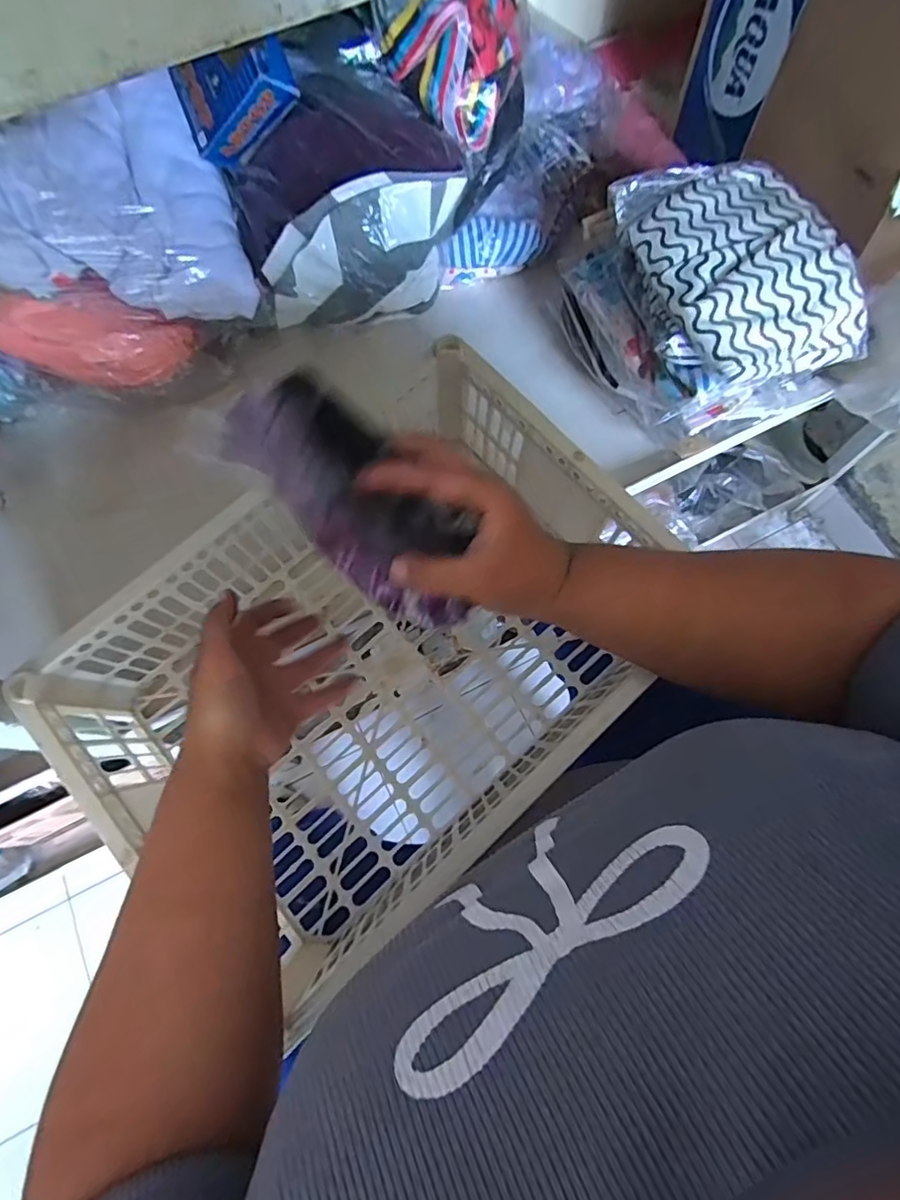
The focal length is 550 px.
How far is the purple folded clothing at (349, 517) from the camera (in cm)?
30.8
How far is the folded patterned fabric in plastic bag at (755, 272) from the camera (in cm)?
53.6
